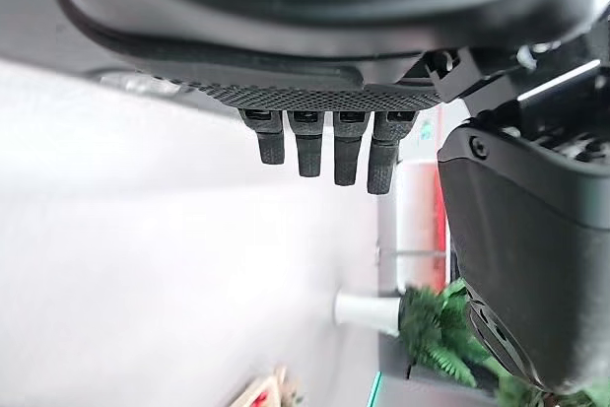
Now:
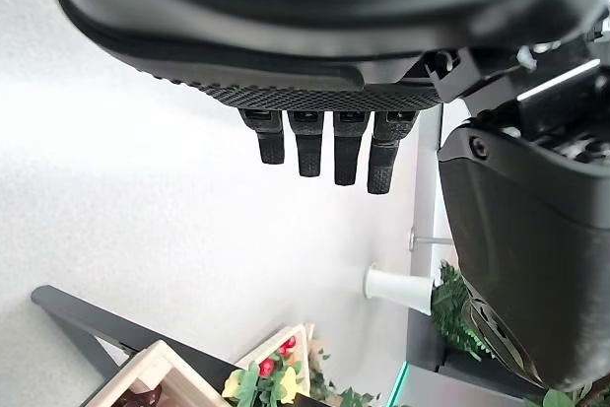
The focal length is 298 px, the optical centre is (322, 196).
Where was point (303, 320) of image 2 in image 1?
[273, 364]
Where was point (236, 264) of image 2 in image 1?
[202, 331]
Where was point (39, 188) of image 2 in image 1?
out of view
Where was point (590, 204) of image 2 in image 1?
on the gripper
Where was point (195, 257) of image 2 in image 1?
[158, 338]
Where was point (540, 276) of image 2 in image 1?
on the gripper
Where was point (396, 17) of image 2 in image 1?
on the gripper
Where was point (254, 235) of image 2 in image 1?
[220, 295]
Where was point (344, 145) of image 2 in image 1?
on the gripper
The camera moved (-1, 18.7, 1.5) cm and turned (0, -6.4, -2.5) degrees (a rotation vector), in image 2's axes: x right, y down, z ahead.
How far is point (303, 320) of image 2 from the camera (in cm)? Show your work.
Match in image 1: (273, 364)
Lens distortion: small
Without the rotation = (273, 364) rotated by (0, 6.4, 2.5) degrees = (300, 360)
Disparity in y = 360 − 320 = 40 px
Pixels from centre = 360 − 196 = 164 px
Depth = (focal length × move down − pixels from centre × move ahead) / disparity = (298 × 18.7 − 164 × 1.5) / 40 = (5572.6 − 246) / 40 = 5326.6 / 40 = 133.2 cm
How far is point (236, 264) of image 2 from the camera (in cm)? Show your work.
Match in image 1: (202, 331)
Lens distortion: small
Without the rotation = (202, 331) rotated by (0, 6.4, 2.5) degrees = (234, 321)
Disparity in y = 321 − 264 = 57 px
Pixels from centre = 321 − 196 = 125 px
Depth = (focal length × move down − pixels from centre × move ahead) / disparity = (298 × 18.7 − 125 × 1.5) / 57 = (5572.6 − 187.5) / 57 = 5385.1 / 57 = 94.5 cm
